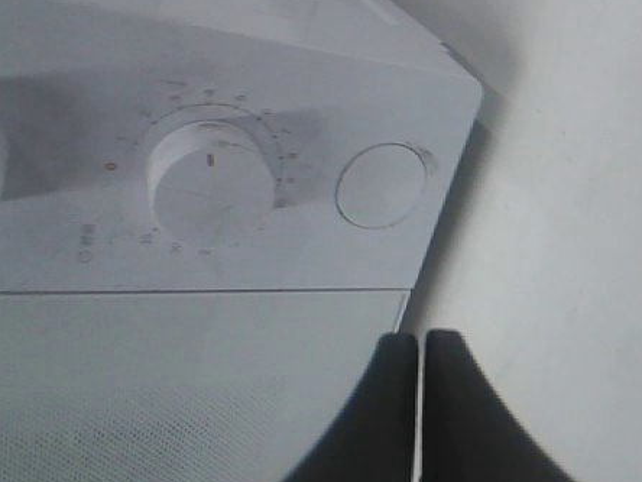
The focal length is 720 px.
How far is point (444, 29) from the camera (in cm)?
32.2
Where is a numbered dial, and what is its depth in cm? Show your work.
Location: (210, 180)
Edges: (148, 184), (275, 184)
Span in pixels = 275 − 148 = 127 px
Actual span ≈ 3.7 cm
Distance from the camera = focal length × actual span ÷ span in pixels = 720 × 3.7 ÷ 127 = 21.0 cm
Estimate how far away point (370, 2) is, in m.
0.32
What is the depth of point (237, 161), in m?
0.22
